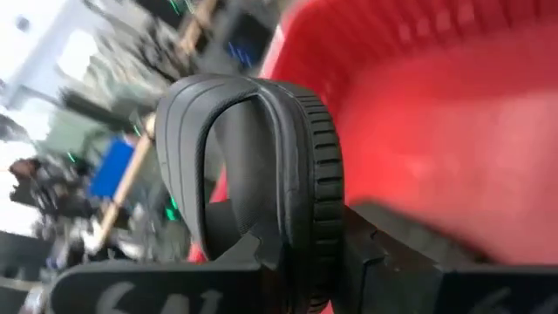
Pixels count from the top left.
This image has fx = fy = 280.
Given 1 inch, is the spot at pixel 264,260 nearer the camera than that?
no

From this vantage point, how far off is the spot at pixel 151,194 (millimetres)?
3198 millimetres

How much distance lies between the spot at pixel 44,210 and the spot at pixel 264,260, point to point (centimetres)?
384.6 centimetres

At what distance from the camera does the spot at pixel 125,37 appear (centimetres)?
300.7 centimetres

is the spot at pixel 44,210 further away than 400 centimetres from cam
no

